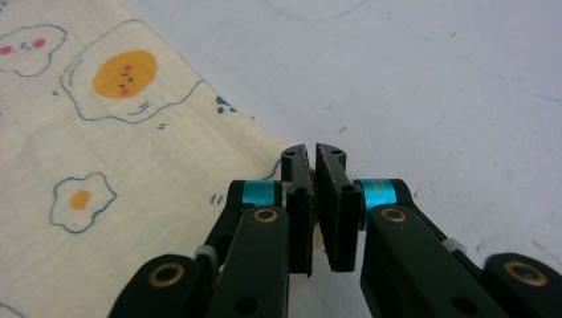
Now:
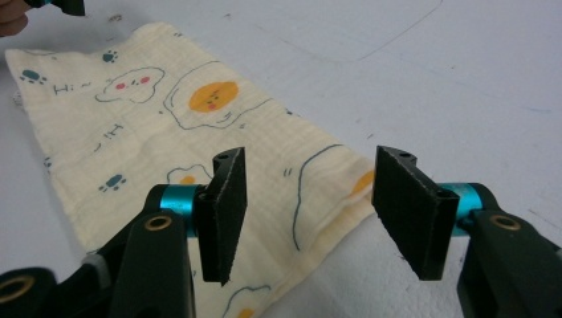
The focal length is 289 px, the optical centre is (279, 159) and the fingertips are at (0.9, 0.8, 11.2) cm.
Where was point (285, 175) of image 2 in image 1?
[213, 203]
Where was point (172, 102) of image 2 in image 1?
[72, 79]
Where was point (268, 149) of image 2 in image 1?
[192, 161]
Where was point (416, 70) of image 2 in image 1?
[407, 36]
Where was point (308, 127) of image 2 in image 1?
[249, 131]
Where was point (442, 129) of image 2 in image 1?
[434, 122]
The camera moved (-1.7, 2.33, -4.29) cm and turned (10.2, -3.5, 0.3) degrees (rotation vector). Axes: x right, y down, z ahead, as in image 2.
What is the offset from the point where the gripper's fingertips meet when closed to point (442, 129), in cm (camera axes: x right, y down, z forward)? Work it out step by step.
Same point in image 1: (434, 122)
Lens distortion: small
Without the rotation = (434, 122) rotated by (-10.2, 3.5, -0.3) degrees = (456, 172)
Parallax in y = 172 - 129 = 43 px
Pixels from centre = 172 - 159 = 13 px
Depth = (focal length × move down - pixels from centre × move ahead) / parallax = (289 × 2.33 - 13 × (-4.29)) / 43 = (673.37 - (-55.77)) / 43 = 729.14 / 43 = 17.0 cm
Right of the camera = (x - centre x) × depth / focal length = (442 - 279) × 17.0 / 289 = 9.6 cm
Down from the camera = (y - centre y) × depth / focal length = (129 - 159) × 17.0 / 289 = -1.8 cm
Offset = (right, down, depth) - fingertips = (9.6, -1.8, 17.0) - (0.9, 0.8, 11.2) = (8.7, -2.6, 5.8) cm
Between the fingers? no
